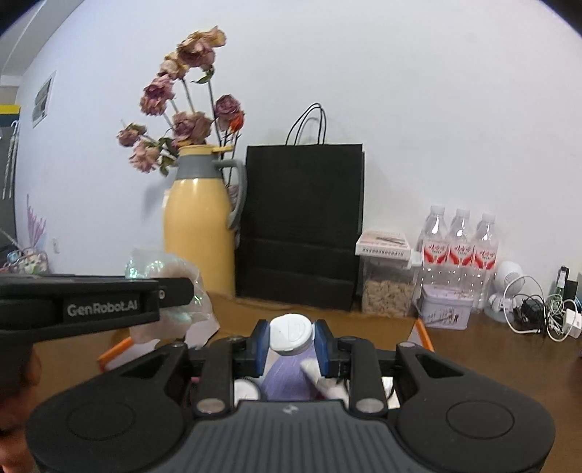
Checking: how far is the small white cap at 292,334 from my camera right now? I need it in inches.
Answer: Roughly 5.4 in.
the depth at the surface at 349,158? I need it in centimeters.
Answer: 46.5 cm from the camera.
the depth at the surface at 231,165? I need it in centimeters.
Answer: Roughly 45.0 cm from the viewpoint.
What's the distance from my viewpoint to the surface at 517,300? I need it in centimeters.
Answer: About 46.8 cm from the camera.
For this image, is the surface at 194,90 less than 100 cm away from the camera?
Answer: yes
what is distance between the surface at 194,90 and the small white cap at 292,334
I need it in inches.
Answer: ~31.7 in
